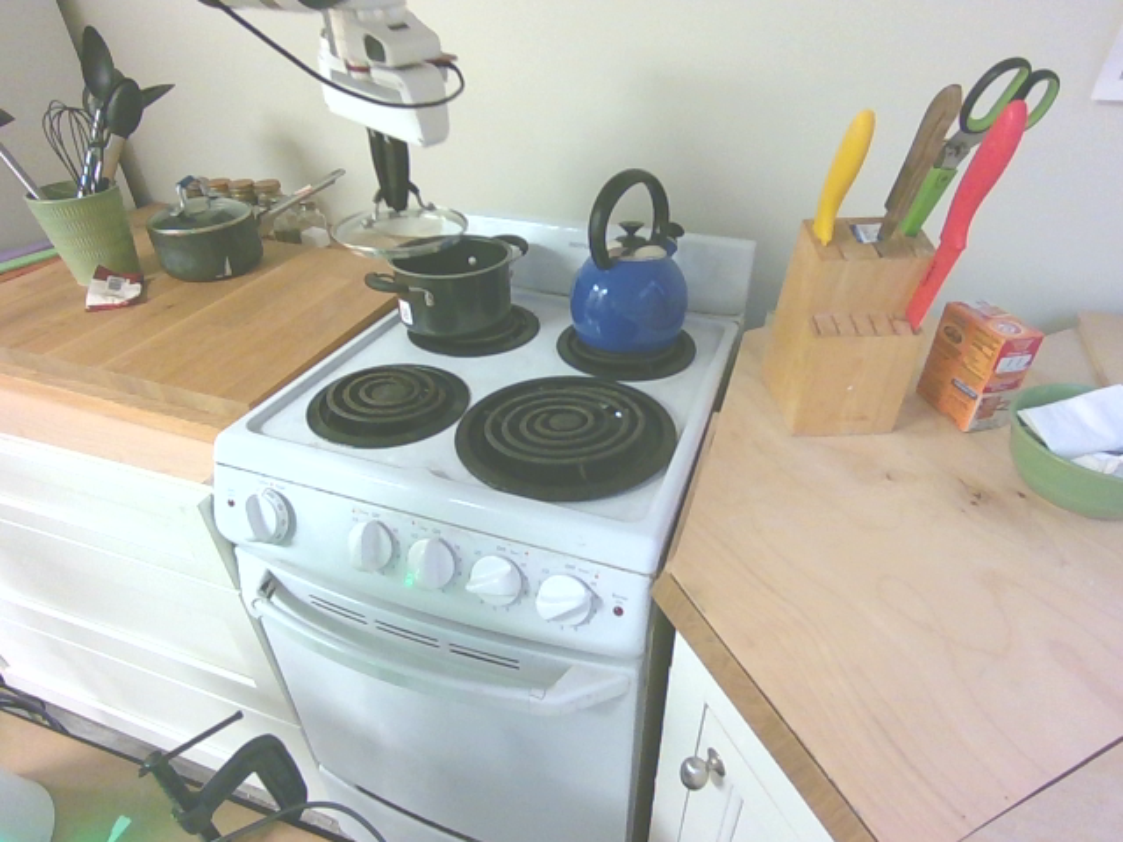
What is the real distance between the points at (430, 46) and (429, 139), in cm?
8.6
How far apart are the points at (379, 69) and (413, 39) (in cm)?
4.6
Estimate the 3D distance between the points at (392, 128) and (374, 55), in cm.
7.8
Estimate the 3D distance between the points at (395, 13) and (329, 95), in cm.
15.9
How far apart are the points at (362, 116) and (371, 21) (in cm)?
11.4
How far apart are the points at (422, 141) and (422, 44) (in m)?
0.088
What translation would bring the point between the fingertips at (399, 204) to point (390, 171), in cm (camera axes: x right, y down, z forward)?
0.0, -2.5, -4.4
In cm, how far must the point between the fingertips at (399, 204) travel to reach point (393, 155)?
6.8
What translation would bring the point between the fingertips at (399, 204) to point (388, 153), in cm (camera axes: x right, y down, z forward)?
0.2, -3.9, -5.8
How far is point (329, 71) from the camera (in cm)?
76.9
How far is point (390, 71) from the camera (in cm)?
67.0
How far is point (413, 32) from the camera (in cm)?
66.8
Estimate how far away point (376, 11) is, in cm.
66.5
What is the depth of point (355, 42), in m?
0.672
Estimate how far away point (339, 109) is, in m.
0.790
